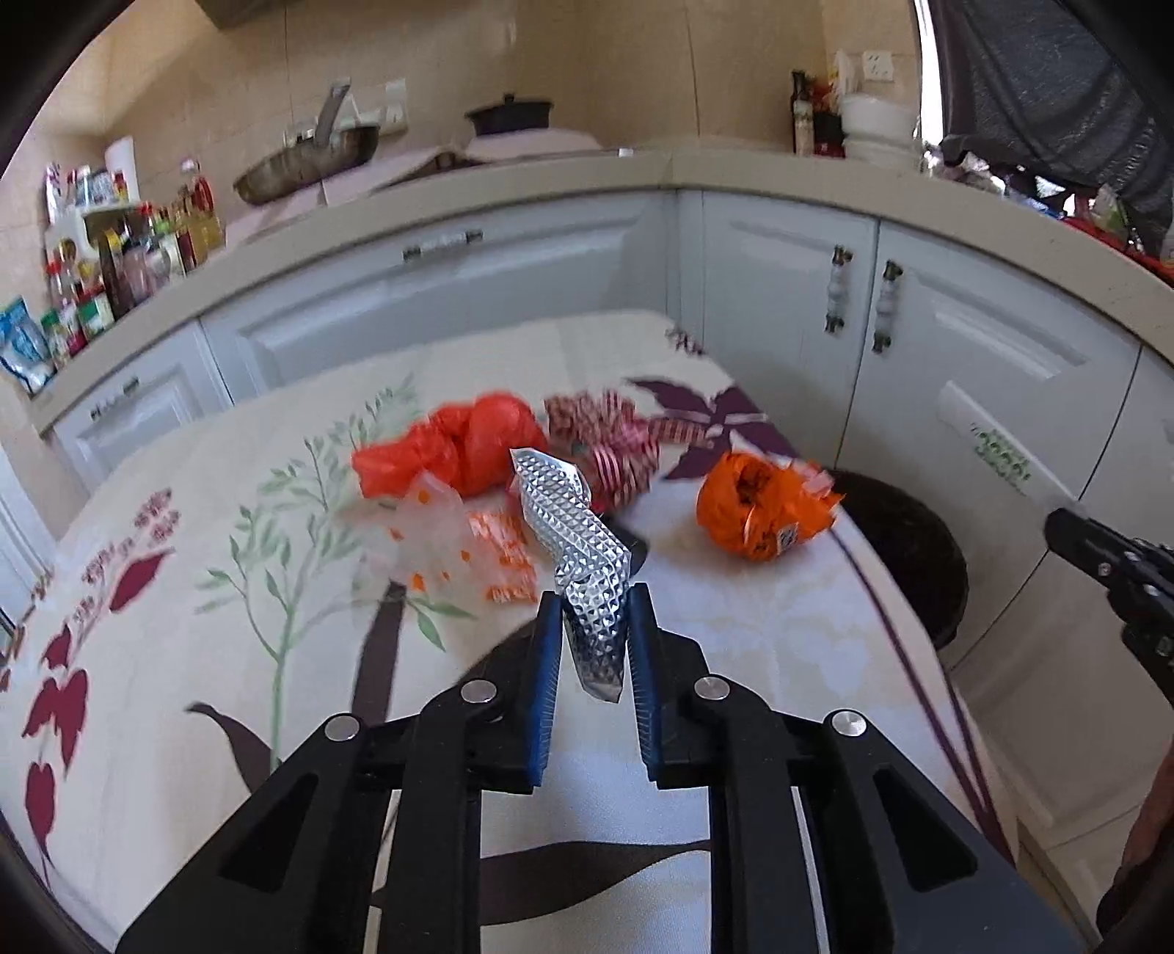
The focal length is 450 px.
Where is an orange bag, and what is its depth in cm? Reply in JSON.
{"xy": [756, 508], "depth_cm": 16.6}
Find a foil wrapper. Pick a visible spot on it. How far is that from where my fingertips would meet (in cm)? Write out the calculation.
Where the fingertips would meet: pixel (592, 610), depth ≈ 13.1 cm
Foil wrapper: pixel (593, 564), depth ≈ 12.4 cm
Ahead = object depth - fingertip depth = 12.4 - 13.1 = -0.7 cm
Right of the fingertips ≈ 0.0 cm
Down from the fingertips ≈ -1.5 cm
Total distance = √(ahead² + right² + down²) = √((-0.7)² + 0.0² + (-1.5)²) = 1.7 cm
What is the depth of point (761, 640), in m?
0.151
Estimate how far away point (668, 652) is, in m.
0.090
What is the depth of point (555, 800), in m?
0.115
